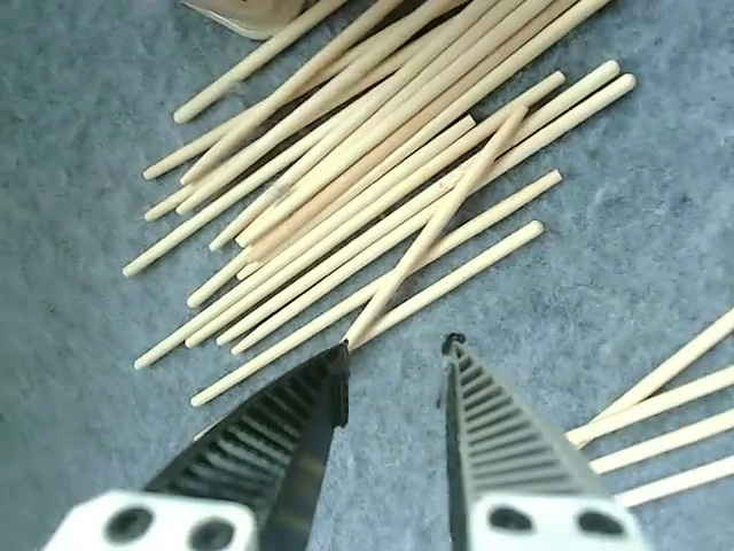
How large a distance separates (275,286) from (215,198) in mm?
47

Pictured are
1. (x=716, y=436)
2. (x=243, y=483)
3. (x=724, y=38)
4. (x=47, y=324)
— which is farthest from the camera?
(x=47, y=324)

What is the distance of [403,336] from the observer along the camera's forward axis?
0.219 m

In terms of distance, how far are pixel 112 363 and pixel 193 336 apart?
59 millimetres

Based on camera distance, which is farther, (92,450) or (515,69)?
(92,450)

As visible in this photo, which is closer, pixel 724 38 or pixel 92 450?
pixel 724 38

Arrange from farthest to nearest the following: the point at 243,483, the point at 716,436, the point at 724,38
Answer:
the point at 716,436 > the point at 724,38 > the point at 243,483

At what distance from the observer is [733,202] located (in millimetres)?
172

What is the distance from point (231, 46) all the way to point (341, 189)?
0.073 meters

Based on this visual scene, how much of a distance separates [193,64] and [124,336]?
0.138m

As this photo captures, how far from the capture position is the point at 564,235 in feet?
0.623

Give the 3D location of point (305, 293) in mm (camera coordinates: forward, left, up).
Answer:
(227, 27, -9)

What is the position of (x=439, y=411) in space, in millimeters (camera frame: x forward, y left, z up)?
(222, -31, -59)

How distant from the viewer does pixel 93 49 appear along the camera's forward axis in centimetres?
22.8

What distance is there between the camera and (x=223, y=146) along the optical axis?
0.213m

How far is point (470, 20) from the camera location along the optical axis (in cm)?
17.9

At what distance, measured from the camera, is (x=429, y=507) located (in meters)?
0.237

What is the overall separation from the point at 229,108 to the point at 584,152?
0.455 feet

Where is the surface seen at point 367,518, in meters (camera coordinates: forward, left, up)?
(0.249, 0.000, -0.117)

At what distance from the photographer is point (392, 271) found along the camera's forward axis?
0.688 feet

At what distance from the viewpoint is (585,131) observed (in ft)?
0.588

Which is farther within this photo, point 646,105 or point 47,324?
point 47,324

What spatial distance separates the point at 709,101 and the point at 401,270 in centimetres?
11.7
